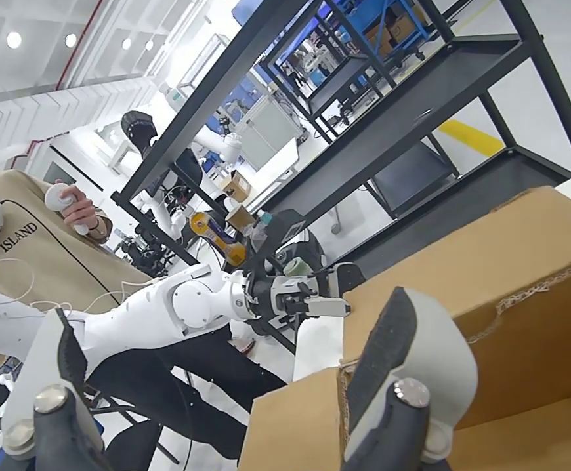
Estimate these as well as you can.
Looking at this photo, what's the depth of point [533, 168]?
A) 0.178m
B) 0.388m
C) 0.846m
C
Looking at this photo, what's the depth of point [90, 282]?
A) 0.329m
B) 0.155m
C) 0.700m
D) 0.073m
C
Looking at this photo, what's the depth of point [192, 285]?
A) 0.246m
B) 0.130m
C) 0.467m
C
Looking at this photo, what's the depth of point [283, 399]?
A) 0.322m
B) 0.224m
A
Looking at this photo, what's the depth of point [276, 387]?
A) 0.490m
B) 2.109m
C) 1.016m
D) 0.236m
C
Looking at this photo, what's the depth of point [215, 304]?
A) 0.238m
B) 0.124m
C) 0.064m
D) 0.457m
D
